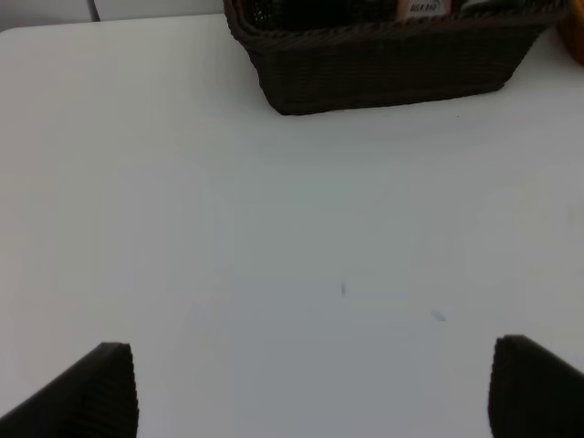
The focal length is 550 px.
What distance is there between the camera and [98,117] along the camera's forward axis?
1.753 ft

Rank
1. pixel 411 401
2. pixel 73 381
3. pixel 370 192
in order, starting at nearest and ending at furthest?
pixel 73 381, pixel 411 401, pixel 370 192

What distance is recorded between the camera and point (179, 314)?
16.08 inches

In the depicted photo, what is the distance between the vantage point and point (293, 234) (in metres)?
0.451

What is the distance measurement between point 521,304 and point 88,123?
0.412 meters

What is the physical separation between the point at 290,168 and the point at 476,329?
8.14 inches

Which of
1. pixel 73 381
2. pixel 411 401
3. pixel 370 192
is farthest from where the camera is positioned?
pixel 370 192

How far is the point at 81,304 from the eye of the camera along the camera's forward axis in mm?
414

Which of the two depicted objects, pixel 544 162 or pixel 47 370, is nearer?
pixel 47 370

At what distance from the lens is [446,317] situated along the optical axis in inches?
16.00

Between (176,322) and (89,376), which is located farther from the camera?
(176,322)

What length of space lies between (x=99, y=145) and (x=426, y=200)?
0.983 feet

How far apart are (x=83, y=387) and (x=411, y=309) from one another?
337 millimetres

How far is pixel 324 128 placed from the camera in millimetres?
525

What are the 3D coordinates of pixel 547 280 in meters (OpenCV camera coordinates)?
(0.191, 0.044, 0.425)

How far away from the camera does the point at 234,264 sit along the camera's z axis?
434mm

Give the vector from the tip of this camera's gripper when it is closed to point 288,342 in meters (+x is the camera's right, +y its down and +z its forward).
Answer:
(-0.009, 0.055, 0.271)

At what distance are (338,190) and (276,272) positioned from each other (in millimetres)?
98

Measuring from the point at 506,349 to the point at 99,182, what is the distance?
43.5cm

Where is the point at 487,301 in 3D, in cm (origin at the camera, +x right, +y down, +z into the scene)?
(14.2, 5.9, 41.4)

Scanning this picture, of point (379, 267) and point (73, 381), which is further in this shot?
point (379, 267)

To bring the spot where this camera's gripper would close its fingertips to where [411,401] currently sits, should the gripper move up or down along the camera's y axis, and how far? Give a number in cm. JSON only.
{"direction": "down", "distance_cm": 8.8}

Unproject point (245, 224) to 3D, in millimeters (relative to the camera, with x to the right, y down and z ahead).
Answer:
(-43, 2, 457)

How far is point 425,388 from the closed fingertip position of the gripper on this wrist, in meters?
0.277

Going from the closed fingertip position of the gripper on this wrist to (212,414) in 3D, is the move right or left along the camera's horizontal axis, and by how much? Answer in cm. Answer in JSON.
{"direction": "left", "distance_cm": 5.9}

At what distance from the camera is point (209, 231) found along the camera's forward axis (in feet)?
1.488

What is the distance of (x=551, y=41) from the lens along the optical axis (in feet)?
1.968
